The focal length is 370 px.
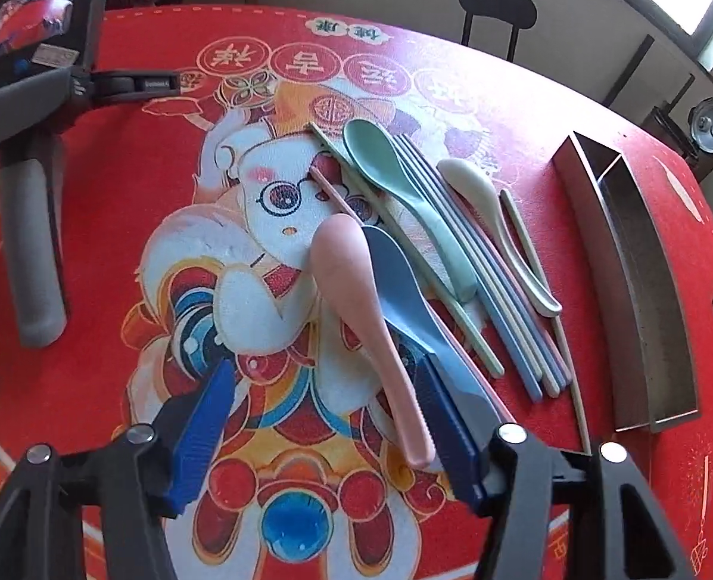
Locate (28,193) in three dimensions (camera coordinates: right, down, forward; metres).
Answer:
(-0.165, -0.047, 0.125)

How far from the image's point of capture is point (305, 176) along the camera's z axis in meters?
0.248

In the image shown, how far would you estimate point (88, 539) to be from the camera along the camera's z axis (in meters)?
0.120

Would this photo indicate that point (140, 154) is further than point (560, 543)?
Yes

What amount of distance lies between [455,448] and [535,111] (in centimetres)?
42.9

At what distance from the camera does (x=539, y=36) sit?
942 mm

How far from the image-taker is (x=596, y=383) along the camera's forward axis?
22.8cm

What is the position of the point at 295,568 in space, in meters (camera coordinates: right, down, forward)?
(-0.027, 0.142, 0.145)

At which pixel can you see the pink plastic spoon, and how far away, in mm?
(364,318), 193 mm

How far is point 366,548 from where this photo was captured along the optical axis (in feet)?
0.515

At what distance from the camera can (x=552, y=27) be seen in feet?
2.935

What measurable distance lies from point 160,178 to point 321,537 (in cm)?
24.6

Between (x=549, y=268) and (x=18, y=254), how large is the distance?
1.147ft

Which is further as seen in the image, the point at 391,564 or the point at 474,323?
the point at 474,323

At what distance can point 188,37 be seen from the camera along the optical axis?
30.5 cm

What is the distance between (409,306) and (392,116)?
0.184 meters

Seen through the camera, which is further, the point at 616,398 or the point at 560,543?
the point at 616,398

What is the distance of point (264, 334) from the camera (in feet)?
0.639
